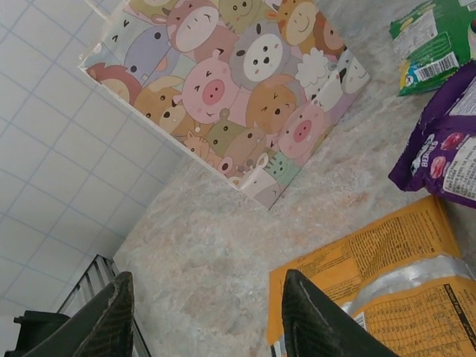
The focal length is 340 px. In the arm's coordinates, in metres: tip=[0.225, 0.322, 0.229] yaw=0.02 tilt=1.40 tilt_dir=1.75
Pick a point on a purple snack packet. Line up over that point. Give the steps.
Purple snack packet: pixel (436, 160)
Going straight down, the gripper lands: below the image
Error right in the image ~ 0.072 m
Error up in the image ~ 0.152 m
Image right, in the arm's axes = (cos(yaw), sin(yaw)) = (cos(0.02), sin(0.02)) = (1.000, 0.020)
Image up, in the arm's axes = (-sin(yaw), cos(yaw)) = (-0.020, 1.000)
Move = error right * image right + error up * image up = 0.072 * (1.000, 0.020) + 0.152 * (-0.020, 1.000) = (0.069, 0.153) m
Goal = tip + move = (0.225, 0.322) + (0.069, 0.153) = (0.294, 0.475) m
Distance to move = sqrt(0.069**2 + 0.153**2) = 0.168 m
Lined up before the move (within 0.02 m)? 0.168 >= 0.02, so no
